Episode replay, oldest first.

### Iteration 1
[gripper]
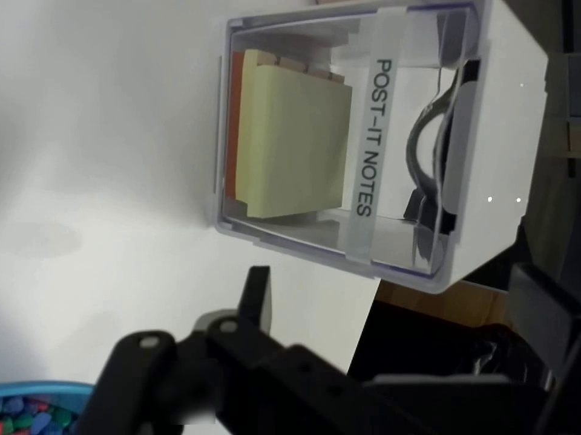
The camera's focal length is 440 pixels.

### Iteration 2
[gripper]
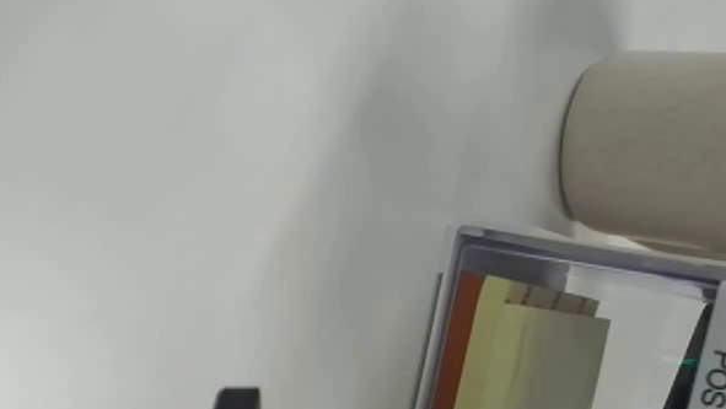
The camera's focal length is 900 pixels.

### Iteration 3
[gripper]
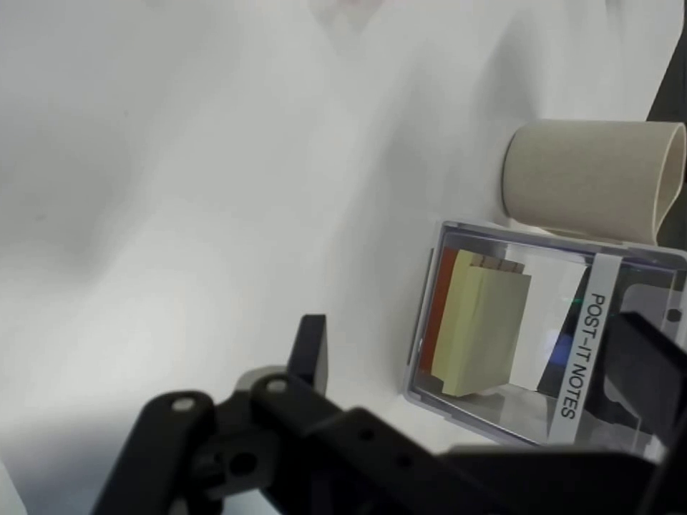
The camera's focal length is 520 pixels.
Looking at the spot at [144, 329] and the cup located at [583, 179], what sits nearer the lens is the spot at [144, 329].
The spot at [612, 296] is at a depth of 24.5 cm.
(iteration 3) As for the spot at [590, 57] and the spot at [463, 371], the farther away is the spot at [590, 57].
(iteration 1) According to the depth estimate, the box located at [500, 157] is 19.4 cm from the camera.
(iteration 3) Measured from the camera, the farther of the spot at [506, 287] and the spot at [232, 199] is the spot at [506, 287].
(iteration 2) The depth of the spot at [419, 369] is 32.0 cm.
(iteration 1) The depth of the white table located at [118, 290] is 21.7 cm.
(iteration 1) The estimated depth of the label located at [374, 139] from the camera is 17.9 cm.
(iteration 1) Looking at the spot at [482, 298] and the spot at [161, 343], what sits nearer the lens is the spot at [161, 343].
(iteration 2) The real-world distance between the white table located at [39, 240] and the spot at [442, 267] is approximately 16.4 cm.
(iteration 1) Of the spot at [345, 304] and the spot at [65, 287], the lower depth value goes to the spot at [65, 287].
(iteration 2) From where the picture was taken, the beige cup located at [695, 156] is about 34.4 cm away.
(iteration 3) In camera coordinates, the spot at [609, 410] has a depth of 24.5 cm.
